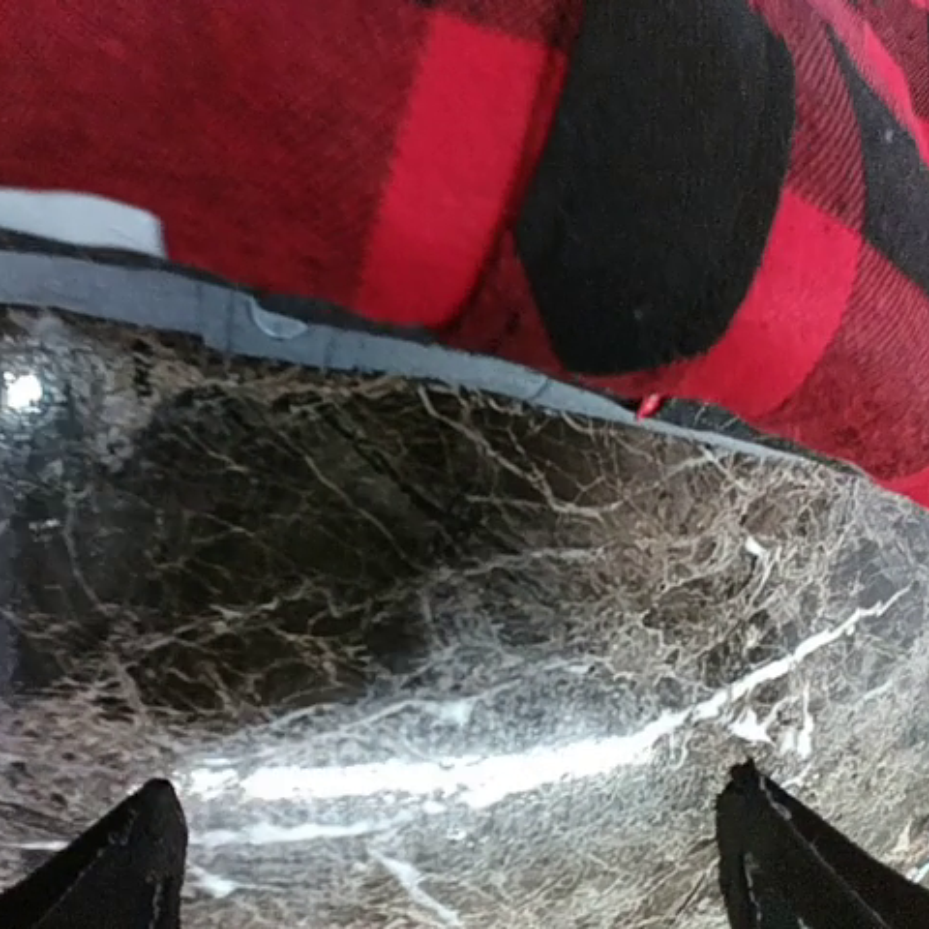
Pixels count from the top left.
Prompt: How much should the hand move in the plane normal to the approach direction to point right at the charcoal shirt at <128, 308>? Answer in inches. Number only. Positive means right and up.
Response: (-2.6, 2.6)

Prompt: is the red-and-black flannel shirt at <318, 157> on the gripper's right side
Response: No.

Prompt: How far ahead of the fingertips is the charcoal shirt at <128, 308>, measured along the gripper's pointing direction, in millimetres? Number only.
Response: 62

